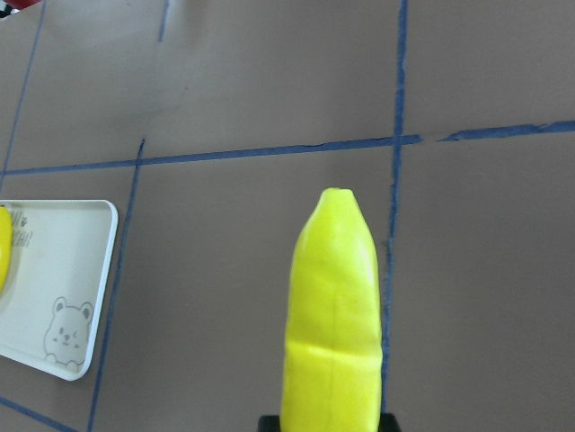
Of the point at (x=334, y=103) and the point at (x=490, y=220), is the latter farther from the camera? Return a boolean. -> False
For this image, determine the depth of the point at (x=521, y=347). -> 346 mm.
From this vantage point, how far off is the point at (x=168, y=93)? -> 641 mm.
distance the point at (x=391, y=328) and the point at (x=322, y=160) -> 198 mm.
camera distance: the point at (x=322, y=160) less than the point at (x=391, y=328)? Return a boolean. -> False
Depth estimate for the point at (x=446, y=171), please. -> 407 mm.
